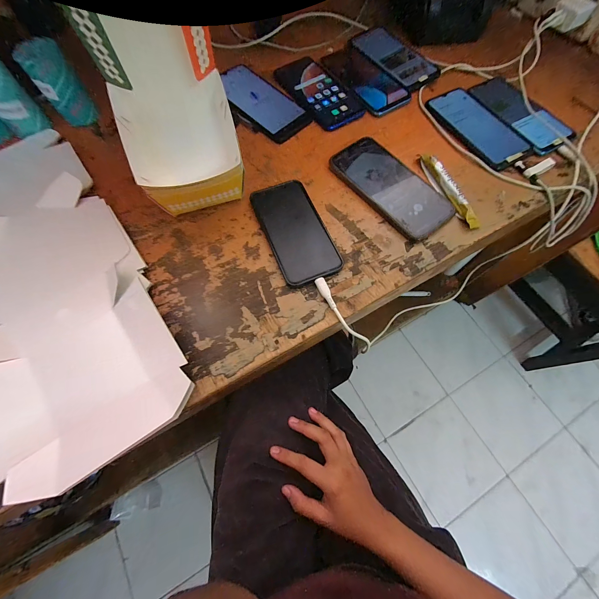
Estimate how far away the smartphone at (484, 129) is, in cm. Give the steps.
Opposite edges: (436, 96), (514, 162)
Real size across the line of sight ≈ 15.2 cm
Size in pixels = √((514 − 436)² + (162 − 96)²) = 102 px
Focal length ≈ 270 px
Distance = focal length × real size / size in pixels = 270 × 15.2 / 102 = 40.2 cm
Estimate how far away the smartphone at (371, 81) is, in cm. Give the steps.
Opposite edges: (336, 51), (395, 109)
Real size across the line of sight ≈ 13.8 cm
Size in pixels = √((395 − 336)² + (109 − 51)²) = 83 px
Distance = focal length × real size / size in pixels = 270 × 13.8 / 83 = 44.9 cm
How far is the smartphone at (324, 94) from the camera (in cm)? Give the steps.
Opposite edges: (287, 64), (348, 124)
Real size across the line of sight ≈ 13.8 cm
Size in pixels = √((348 − 287)² + (124 − 64)²) = 86 px
Distance = focal length × real size / size in pixels = 270 × 13.8 / 86 = 43.3 cm
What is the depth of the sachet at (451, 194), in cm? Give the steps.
Opposite edges: (423, 155), (475, 229)
Real size across the line of sight ≈ 12.0 cm
Size in pixels = √((475 − 423)² + (229 − 155)²) = 90 px
Distance = focal length × real size / size in pixels = 270 × 12.0 / 90 = 36.0 cm
